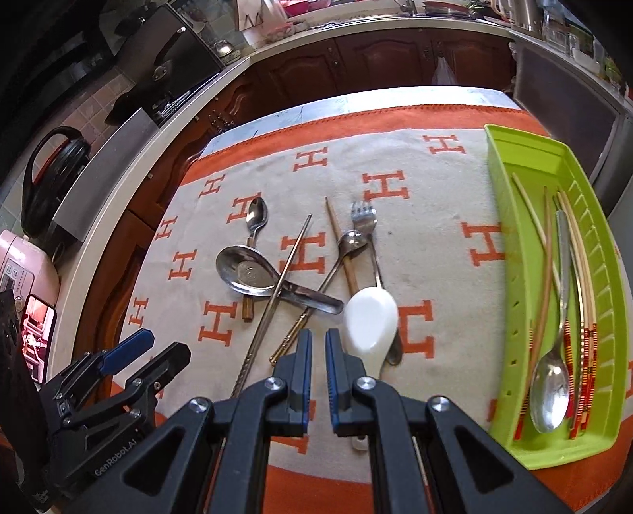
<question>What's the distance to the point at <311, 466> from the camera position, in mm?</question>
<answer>128 mm</answer>
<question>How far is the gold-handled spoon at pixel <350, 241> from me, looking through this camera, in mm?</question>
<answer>210 mm</answer>
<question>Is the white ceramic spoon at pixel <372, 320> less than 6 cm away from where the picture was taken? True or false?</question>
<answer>false</answer>
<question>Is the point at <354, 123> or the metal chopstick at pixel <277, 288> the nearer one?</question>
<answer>the metal chopstick at pixel <277, 288></answer>
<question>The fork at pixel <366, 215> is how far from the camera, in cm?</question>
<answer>20.4 cm</answer>
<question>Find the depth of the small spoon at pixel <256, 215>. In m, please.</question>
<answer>0.268 m</answer>
